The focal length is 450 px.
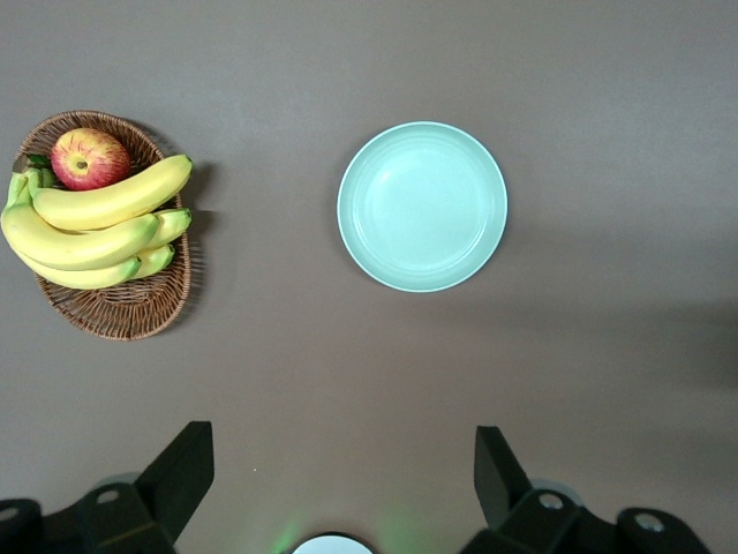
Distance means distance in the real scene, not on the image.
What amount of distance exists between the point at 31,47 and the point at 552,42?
0.61 metres

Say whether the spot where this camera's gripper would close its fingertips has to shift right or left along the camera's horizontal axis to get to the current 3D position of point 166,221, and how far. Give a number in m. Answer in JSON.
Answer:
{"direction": "left", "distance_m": 0.223}

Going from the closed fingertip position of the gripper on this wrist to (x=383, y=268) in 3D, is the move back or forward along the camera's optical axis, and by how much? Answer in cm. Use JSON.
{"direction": "forward", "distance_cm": 39.5}

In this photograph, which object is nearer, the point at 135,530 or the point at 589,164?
the point at 135,530

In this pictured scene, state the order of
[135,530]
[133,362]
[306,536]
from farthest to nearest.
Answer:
[306,536], [133,362], [135,530]

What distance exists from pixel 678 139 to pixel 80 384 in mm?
847

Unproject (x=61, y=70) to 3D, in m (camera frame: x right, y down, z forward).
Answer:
(-0.371, -0.252, 0.529)

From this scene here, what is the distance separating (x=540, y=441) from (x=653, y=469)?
0.551ft

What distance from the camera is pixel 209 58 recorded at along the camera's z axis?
0.52 meters

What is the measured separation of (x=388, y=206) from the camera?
1.798 ft

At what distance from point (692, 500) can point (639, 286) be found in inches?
13.28

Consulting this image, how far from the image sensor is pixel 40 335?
61.6cm

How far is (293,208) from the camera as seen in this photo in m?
0.56

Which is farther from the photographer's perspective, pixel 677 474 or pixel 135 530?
pixel 677 474

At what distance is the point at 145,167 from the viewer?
21.04 inches

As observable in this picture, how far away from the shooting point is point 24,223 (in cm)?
48.3

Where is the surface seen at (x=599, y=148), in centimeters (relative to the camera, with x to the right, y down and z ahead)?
(26.9, -15.9, 52.8)

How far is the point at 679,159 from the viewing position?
0.53m

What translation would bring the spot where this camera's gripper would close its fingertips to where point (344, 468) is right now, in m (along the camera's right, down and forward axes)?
(-0.031, 0.208, 0.484)

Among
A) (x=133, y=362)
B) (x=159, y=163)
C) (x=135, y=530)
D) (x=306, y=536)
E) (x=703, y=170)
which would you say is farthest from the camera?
(x=306, y=536)

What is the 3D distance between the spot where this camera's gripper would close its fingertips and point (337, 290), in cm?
42.4

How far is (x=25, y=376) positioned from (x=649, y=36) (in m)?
0.92

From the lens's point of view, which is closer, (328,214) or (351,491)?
(328,214)

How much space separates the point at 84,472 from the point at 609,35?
91.7cm

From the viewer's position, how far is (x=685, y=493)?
0.64 meters

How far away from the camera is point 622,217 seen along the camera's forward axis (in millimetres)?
547

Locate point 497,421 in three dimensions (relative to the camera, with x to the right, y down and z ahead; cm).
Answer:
(17.4, 19.5, 62.1)
